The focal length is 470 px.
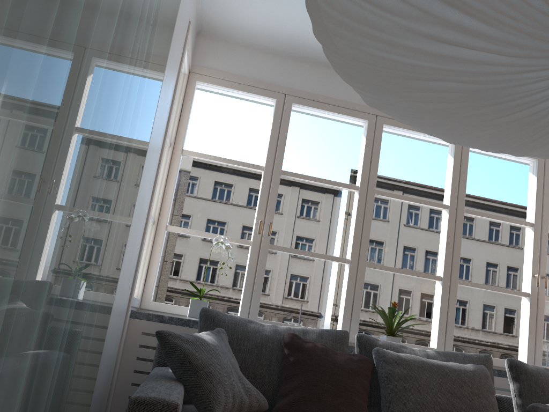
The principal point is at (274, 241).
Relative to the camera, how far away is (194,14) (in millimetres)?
3028

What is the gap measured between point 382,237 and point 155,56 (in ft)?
175

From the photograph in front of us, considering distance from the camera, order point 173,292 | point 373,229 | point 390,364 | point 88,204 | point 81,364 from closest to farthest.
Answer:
point 88,204, point 81,364, point 390,364, point 373,229, point 173,292

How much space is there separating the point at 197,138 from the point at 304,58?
27.9 m

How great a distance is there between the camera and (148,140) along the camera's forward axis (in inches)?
85.5

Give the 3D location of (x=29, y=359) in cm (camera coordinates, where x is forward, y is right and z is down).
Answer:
(109, -56, 27)

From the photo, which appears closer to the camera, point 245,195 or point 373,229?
point 373,229

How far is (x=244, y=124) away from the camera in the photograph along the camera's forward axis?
3000 cm

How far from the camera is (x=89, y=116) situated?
3.93ft

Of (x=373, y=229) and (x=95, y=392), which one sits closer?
(x=95, y=392)

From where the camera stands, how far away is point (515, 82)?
3.56 feet

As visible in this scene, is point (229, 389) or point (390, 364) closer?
point (229, 389)

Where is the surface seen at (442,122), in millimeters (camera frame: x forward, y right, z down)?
(1362, 481, -342)

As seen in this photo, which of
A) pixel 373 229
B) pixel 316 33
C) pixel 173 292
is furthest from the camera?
pixel 173 292

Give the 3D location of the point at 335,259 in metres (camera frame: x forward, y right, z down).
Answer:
(3.25, 0.42, 0.13)

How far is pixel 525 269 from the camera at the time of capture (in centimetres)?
3003

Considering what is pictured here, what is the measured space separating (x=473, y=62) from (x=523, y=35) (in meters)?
0.12

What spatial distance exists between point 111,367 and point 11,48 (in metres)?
1.90

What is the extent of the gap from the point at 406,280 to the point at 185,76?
51139 millimetres

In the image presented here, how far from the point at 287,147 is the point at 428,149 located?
8.38 m

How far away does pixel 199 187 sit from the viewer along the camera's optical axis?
61214 mm

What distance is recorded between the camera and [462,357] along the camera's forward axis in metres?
2.68

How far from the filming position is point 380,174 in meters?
27.7
